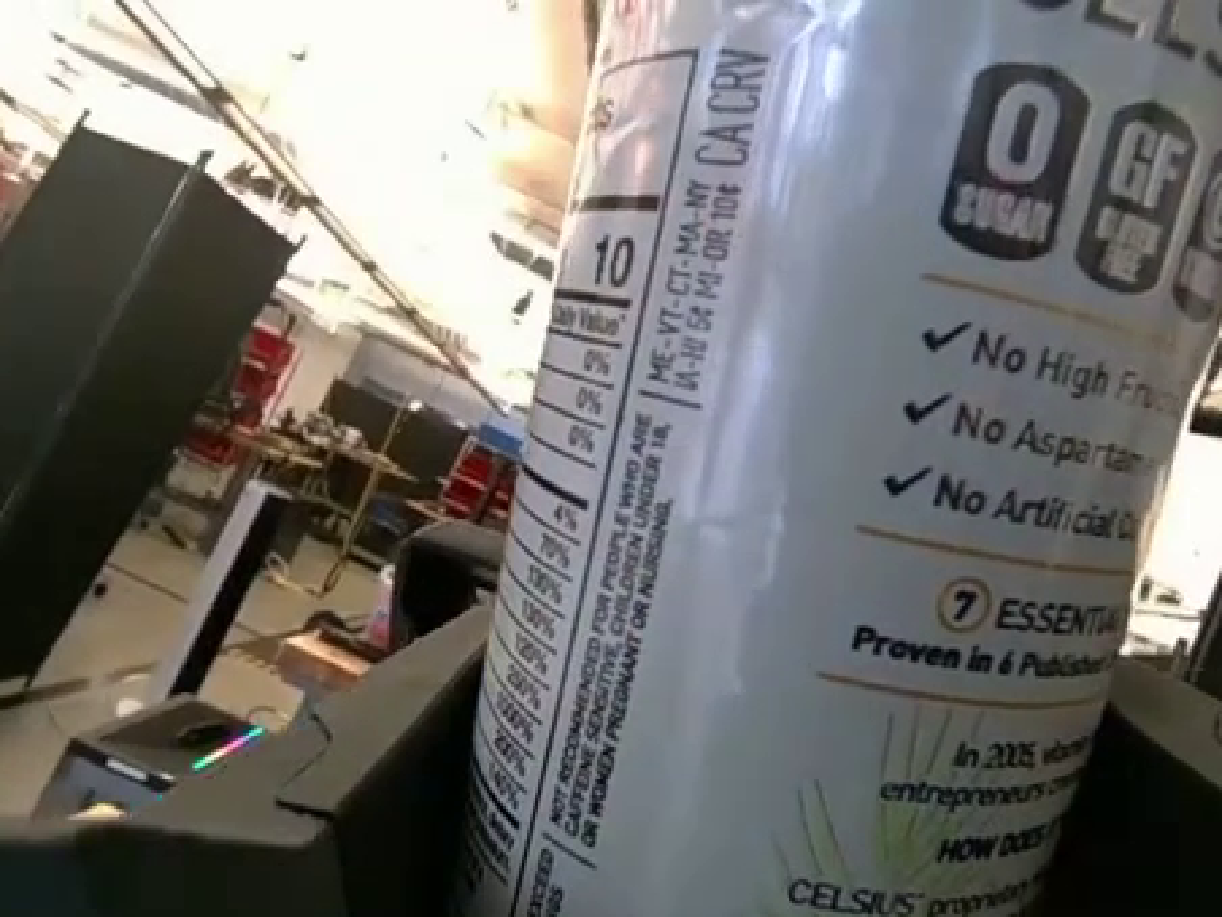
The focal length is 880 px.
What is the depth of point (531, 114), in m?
4.688
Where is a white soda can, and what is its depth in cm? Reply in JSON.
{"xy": [915, 190], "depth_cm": 5.8}
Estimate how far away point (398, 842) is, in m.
0.069
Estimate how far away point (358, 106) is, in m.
4.548
